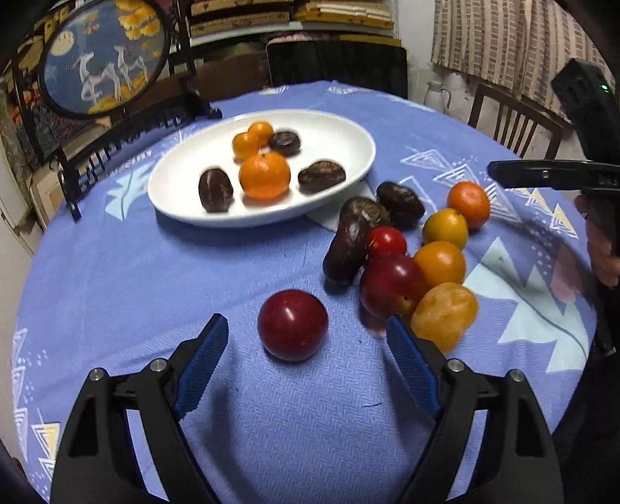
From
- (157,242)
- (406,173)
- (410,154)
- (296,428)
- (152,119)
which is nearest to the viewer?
(296,428)

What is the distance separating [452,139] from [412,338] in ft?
1.258

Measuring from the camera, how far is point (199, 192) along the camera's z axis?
0.583 ft

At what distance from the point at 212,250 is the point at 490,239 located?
0.250 meters

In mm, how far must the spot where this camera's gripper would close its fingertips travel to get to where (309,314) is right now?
21

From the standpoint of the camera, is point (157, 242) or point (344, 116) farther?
point (344, 116)

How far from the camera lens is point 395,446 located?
85 millimetres

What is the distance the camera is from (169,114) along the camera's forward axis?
1.332 ft

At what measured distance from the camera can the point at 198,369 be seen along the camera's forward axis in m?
0.078

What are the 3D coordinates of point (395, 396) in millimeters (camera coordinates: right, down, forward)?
(48, 76, 106)

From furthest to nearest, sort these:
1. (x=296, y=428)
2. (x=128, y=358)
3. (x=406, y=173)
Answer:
(x=406, y=173) > (x=128, y=358) > (x=296, y=428)

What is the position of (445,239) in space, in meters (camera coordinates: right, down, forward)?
(0.097, -0.011, 0.146)

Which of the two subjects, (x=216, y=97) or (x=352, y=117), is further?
(x=216, y=97)

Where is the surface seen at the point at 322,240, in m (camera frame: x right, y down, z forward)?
(0.013, -0.012, 0.185)

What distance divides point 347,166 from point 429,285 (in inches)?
6.37

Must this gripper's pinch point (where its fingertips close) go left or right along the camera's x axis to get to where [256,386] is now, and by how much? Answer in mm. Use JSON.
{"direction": "left", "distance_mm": 27}

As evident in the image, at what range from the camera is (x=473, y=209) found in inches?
6.44

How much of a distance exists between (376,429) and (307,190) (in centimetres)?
19.3

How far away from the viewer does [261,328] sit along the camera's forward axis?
0.110m

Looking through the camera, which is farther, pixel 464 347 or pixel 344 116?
pixel 344 116

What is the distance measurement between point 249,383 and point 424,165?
0.296 metres

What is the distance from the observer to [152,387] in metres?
0.057

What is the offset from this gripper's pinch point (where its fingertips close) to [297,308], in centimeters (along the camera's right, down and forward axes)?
(-0.4, -1.0, -1.9)

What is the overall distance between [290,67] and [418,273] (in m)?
1.487

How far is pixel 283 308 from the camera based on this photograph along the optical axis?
11.2 centimetres

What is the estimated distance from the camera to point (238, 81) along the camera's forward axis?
95.3 cm

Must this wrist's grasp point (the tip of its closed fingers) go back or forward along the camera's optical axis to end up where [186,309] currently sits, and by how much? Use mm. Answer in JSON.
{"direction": "forward", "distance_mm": 19}
